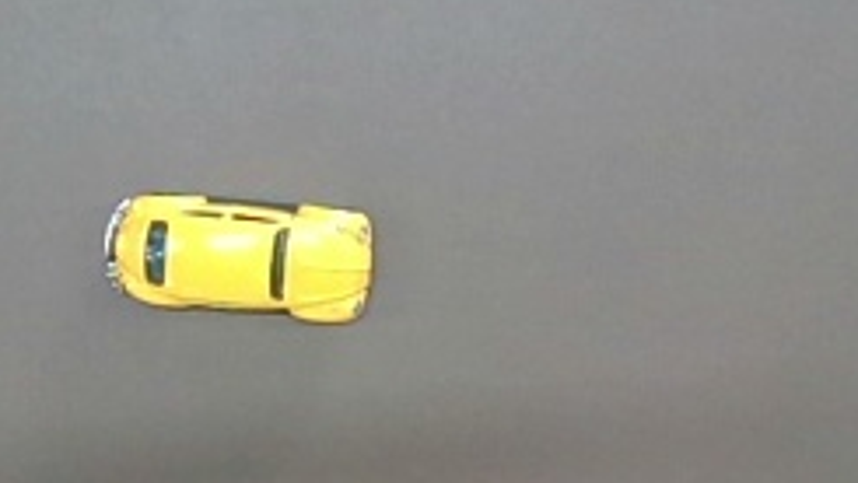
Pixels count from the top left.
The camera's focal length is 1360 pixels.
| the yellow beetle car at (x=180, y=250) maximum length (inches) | 4.3 |
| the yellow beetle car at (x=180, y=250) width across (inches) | 1.8 |
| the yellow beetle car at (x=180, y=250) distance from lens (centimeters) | 55.3 |
